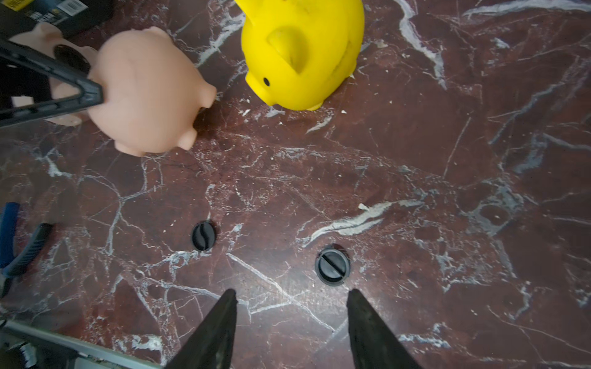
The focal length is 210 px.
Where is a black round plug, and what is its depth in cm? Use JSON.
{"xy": [332, 266], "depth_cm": 21.7}
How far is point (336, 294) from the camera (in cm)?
21.9
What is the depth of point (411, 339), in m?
0.196
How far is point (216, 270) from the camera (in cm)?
26.2
